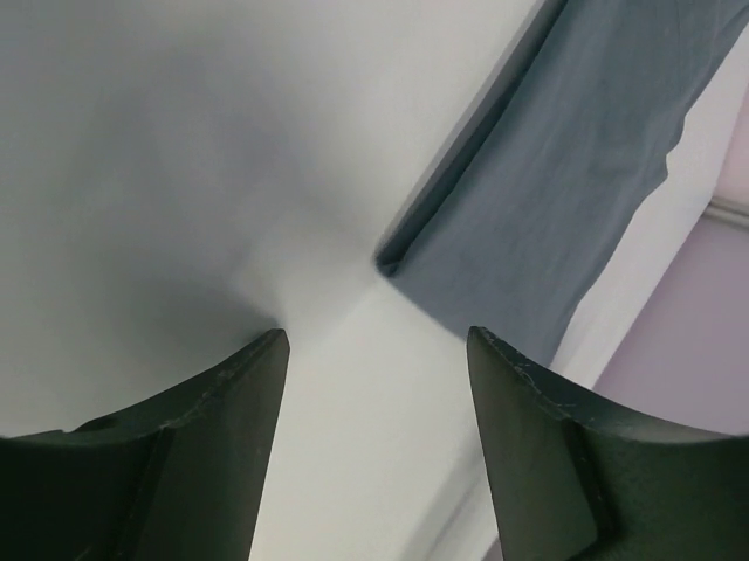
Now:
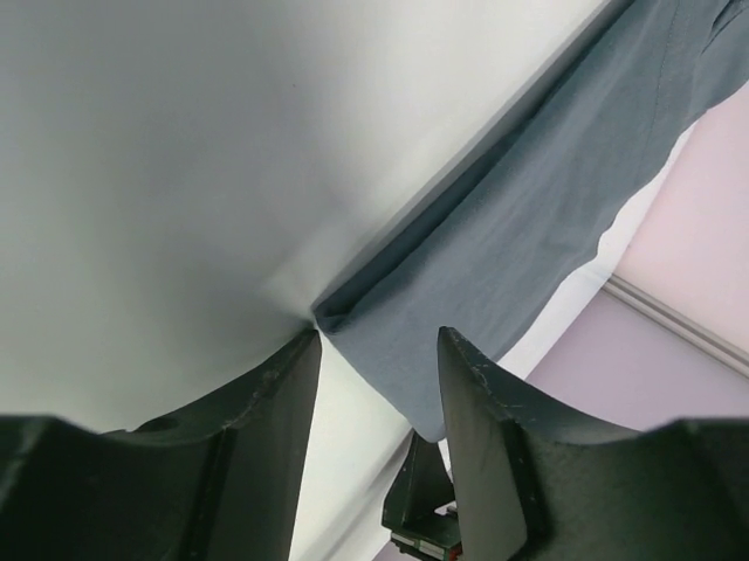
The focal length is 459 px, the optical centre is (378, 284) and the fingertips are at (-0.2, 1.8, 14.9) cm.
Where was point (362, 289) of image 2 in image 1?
[409, 238]
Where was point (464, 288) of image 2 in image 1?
[513, 225]
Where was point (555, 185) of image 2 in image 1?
[582, 113]
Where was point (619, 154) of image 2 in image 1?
[650, 65]
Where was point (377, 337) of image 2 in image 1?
[435, 279]
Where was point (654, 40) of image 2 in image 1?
out of view
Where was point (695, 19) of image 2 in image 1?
out of view
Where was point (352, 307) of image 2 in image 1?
[404, 255]
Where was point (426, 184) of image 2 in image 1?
[447, 137]
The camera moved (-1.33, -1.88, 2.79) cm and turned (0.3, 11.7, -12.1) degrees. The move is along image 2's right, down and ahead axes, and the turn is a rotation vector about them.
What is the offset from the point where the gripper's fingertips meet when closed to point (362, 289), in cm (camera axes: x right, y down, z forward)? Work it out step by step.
Match in image 1: (409, 238)
Lens distortion: small
With the camera's turn undone = (409, 238) rotated by (-0.3, -11.7, 12.1) degrees = (324, 238)
Shift in y = 238 - 289 = -51 px
Pixels from centre = 238 - 284 = -46 px
Depth = (focal length · move down - pixels from centre · move ahead) / shift = (459 · (-1.88) - (-46) · 2.79) / (-51) = (-862.92 - (-128.34)) / (-51) = -734.58 / (-51) = 14.4 cm
Right of the camera = (x - centre x) · depth / focal length = (362 - 378) · 14.4 / 459 = -0.5 cm
Down from the camera = (y - centre y) · depth / focal length = (289 - 284) · 14.4 / 459 = 0.2 cm
Offset = (right, down, depth) - fingertips = (-0.5, 0.2, 14.4) - (-0.2, 1.8, 14.9) = (-0.3, -1.6, -0.5) cm
Would closing now pinch that exact spot? maybe
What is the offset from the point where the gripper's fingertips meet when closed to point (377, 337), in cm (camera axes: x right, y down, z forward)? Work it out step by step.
Match in image 1: (435, 279)
Lens distortion: small
With the camera's turn undone = (435, 279) rotated by (-0.3, -11.7, 12.1) degrees = (341, 284)
Shift in y = 284 - 337 = -53 px
Pixels from centre = 284 - 284 = 0 px
Depth = (focal length · move down - pixels from centre · move ahead) / shift = (459 · (-1.88) - 0 · 2.79) / (-53) = (-862.92 - 0) / (-53) = -862.92 / (-53) = 16.3 cm
Right of the camera = (x - centre x) · depth / focal length = (377 - 378) · 16.3 / 459 = 0.0 cm
Down from the camera = (y - centre y) · depth / focal length = (337 - 284) · 16.3 / 459 = 1.9 cm
Offset = (right, down, depth) - fingertips = (0.0, 1.9, 16.3) - (-0.2, 1.8, 14.9) = (0.2, 0.1, 1.4) cm
Would closing now pinch that exact spot? maybe
